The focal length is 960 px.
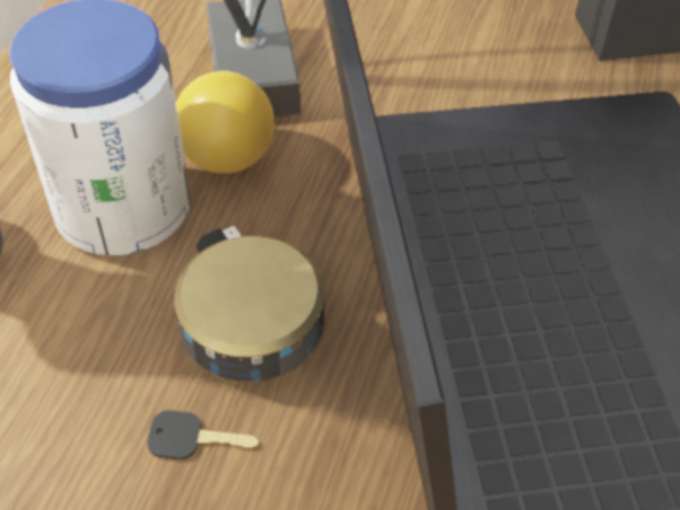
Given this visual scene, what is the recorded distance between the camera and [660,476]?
500 millimetres

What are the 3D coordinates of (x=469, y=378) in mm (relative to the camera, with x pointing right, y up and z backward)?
(72, -68, -533)

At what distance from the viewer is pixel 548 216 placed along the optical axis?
0.610 metres

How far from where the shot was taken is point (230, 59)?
0.673m

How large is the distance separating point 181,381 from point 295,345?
70mm

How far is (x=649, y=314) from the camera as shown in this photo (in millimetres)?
564

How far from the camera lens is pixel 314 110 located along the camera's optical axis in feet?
2.256

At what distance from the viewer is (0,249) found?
59.5 cm

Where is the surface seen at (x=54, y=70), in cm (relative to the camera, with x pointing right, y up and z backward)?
(-15.1, 9.8, -50.3)

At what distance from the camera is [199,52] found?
72.7cm

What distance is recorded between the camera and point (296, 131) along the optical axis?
674mm

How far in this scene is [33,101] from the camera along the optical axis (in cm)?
51.1

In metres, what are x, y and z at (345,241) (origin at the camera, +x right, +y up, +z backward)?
(0.004, 0.009, -0.611)

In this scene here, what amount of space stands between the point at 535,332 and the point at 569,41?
0.950ft
